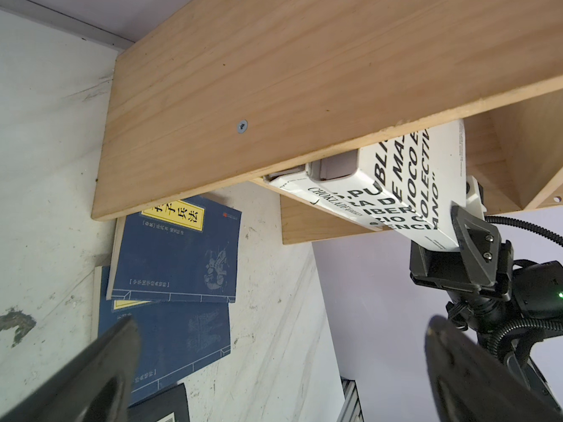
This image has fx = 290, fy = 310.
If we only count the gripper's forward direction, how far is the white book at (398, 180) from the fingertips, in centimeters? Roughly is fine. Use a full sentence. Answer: The remaining forward travel before the fingers are even with the white book at (398, 180) is 12 cm.
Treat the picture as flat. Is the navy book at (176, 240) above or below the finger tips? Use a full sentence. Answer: The navy book at (176, 240) appears above the finger tips in the picture.
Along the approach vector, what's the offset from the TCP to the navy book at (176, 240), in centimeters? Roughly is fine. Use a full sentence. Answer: In the gripper's forward direction, the gap from the tips to the navy book at (176, 240) measures 23 cm.
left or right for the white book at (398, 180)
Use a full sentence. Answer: The side of the gripper that the white book at (398, 180) is on is the right.
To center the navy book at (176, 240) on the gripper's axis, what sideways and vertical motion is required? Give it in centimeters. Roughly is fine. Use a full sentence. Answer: Aligning the claw with the navy book at (176, 240) in the gripper's frame takes 13 cm left and 15 cm down.
